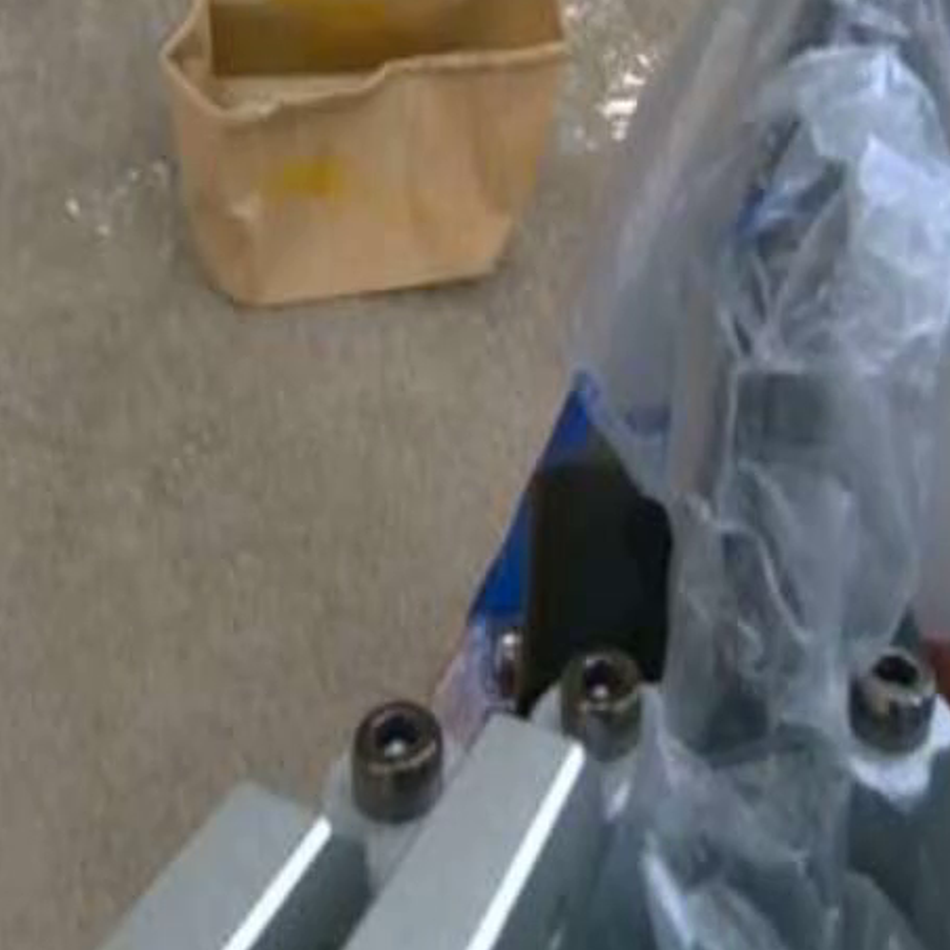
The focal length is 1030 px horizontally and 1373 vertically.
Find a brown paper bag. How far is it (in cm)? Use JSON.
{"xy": [366, 135], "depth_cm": 44.3}
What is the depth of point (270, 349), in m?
0.444
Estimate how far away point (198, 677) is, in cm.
39.0
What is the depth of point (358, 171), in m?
0.445
